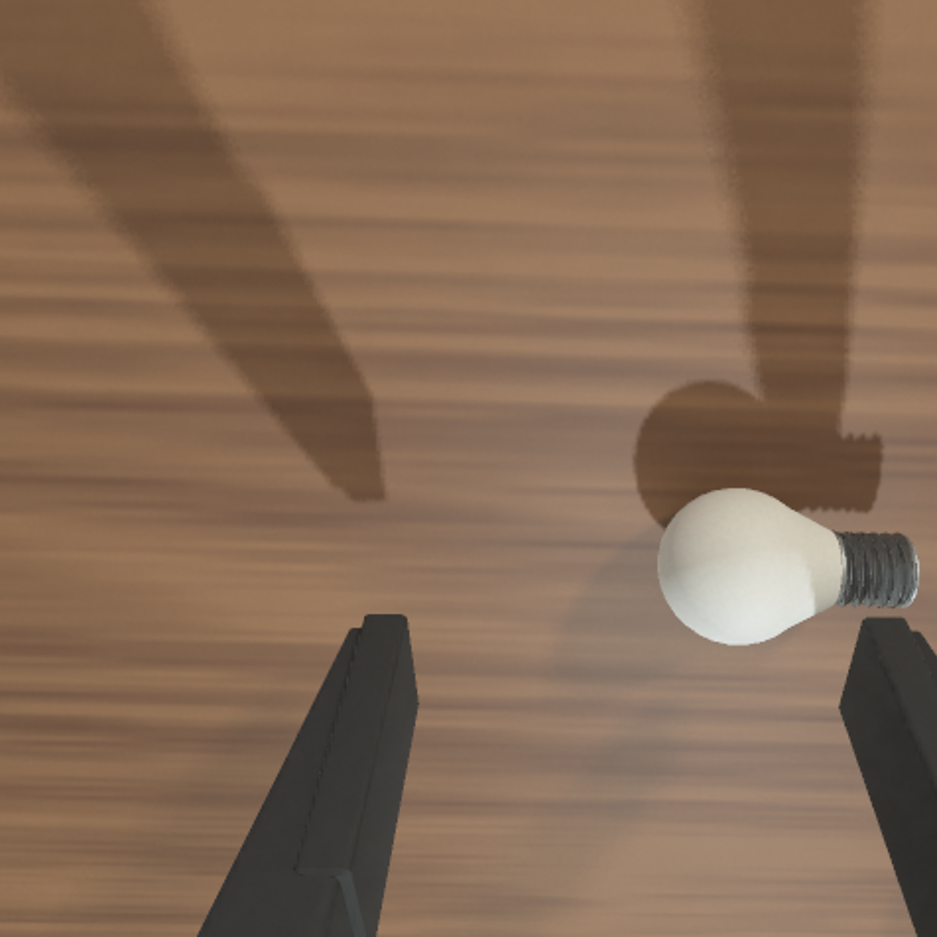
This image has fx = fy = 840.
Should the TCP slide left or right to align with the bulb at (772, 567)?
right
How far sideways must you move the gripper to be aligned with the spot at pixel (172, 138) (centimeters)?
6 to the left
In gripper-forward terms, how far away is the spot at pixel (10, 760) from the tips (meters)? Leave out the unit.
0.02
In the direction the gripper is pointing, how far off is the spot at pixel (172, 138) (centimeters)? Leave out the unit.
3
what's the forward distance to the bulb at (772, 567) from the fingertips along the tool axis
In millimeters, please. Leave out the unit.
5
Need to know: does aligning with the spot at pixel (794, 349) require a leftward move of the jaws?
no
